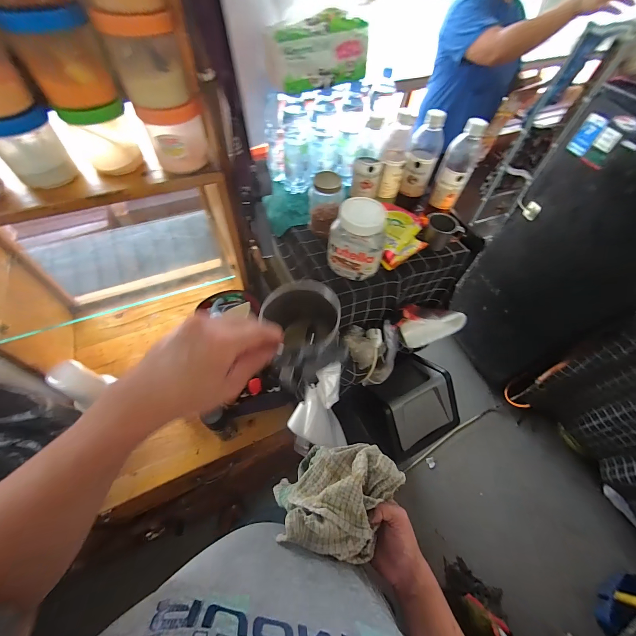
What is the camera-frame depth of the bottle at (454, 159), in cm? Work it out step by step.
Edge pixels: (478, 118), (436, 211)
Physical size parallel to the image plane ≈ 23.2 cm
Size in pixels = √((478 − 436)² + (211 − 118)²) = 102 px
Focal length ≈ 290 px
Distance from the camera = focal length × physical size / size in pixels = 290 × 23.2 / 102 = 66.0 cm
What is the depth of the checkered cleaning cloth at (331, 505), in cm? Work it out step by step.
Edge pixels: (273, 487), (401, 486)
Physical size parallel to the image plane ≈ 17.5 cm
Size in pixels = √((401 − 273)² + (487 − 486)²) = 128 px
Distance from the camera = focal length × physical size / size in pixels = 290 × 17.5 / 128 = 39.6 cm
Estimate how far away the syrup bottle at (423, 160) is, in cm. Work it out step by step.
Edge pixels: (436, 109), (408, 210)
Physical size parallel to the image plane ≈ 24.0 cm
Size in pixels = √((436 − 408)² + (210 − 109)²) = 105 px
Distance from the camera = focal length × physical size / size in pixels = 290 × 24.0 / 105 = 66.3 cm
